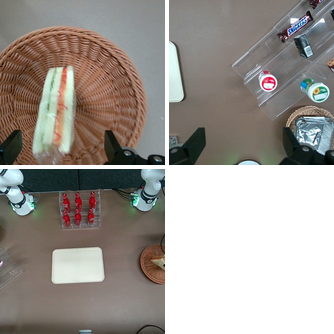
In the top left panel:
> Q: lateral offset of the sandwich at <56, 112> from the end effector's fingertips. Answer in inches.
0.5 inches left
> Along the approach vector, what's the offset from the TCP to the sandwich at <56, 112> (inches)?
roughly 1.7 inches
